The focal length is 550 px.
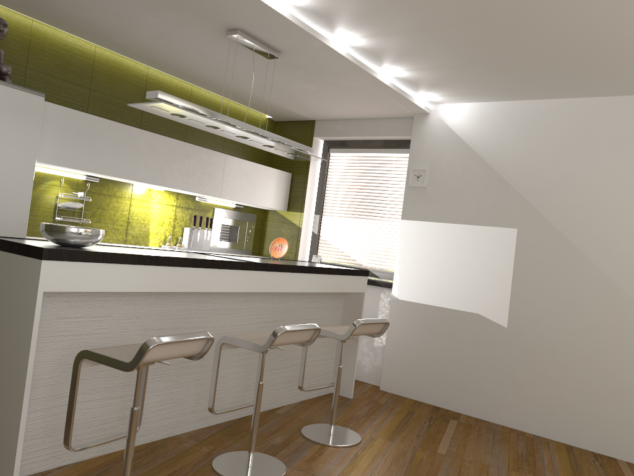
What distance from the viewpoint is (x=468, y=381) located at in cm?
478

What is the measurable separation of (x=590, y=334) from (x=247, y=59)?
343 centimetres

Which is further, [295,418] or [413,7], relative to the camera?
[295,418]

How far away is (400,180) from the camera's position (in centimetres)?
565

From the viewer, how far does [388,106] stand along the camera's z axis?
5149 millimetres

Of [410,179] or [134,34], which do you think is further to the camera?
[410,179]

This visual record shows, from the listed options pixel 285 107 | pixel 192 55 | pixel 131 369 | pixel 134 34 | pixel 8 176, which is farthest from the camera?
pixel 285 107

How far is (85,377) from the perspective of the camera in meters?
2.90

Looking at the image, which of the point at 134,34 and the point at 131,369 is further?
the point at 134,34

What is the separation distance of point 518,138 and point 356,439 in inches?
111

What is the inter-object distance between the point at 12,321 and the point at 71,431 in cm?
60

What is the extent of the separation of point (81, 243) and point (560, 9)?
286 centimetres

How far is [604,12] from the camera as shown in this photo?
118 inches

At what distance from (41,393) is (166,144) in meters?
2.58

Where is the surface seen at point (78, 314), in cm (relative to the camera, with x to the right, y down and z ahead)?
(-123, 39, 283)

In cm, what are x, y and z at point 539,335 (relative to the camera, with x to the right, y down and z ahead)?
(182, 80, 448)

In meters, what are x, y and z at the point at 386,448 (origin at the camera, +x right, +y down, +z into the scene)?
(0.47, 1.42, 3.70)

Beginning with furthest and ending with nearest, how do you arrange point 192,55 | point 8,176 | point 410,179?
point 410,179 → point 192,55 → point 8,176

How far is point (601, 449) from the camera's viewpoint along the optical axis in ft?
13.7

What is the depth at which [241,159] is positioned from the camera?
553 centimetres

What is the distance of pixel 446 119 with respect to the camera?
5.10 m

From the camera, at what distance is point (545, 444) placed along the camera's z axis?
422 cm

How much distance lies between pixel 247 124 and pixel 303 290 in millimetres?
1265
